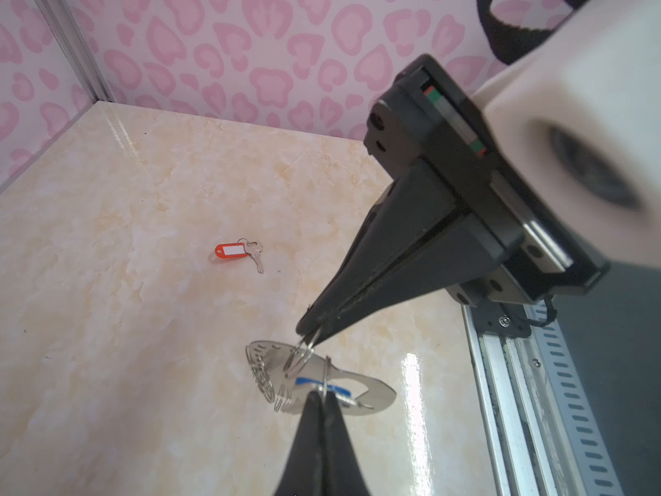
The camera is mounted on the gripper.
The camera sees the red-orange key tag near (229, 250) at a depth of 0.386 metres.
From the viewpoint of this photo, the surface at (479, 240) is 0.099 metres away.
In camera coordinates, the surface at (77, 71) has a depth of 0.533 metres.
Between the surface at (510, 277) and the surface at (51, 371), the nearer to the camera turns out to be the surface at (510, 277).
Out of the surface at (169, 267) and the surface at (353, 280), closest to the camera is the surface at (353, 280).
